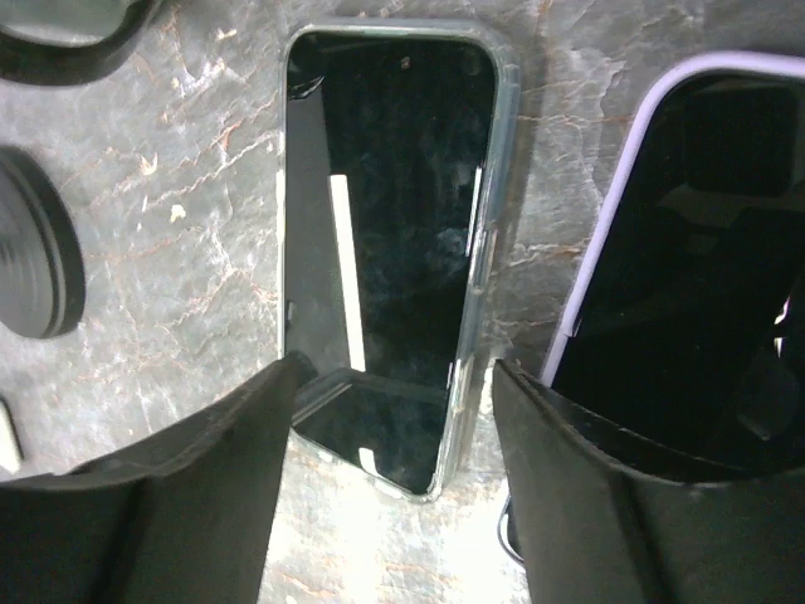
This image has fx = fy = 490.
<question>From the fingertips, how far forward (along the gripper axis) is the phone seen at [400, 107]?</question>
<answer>The phone seen at [400, 107]: 2.0 in.</answer>
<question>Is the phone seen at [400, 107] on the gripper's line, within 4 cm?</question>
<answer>No.</answer>
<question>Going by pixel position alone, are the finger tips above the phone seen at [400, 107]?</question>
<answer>No.</answer>
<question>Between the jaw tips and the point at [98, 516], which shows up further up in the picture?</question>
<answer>In the picture, the jaw tips appear further up.</answer>
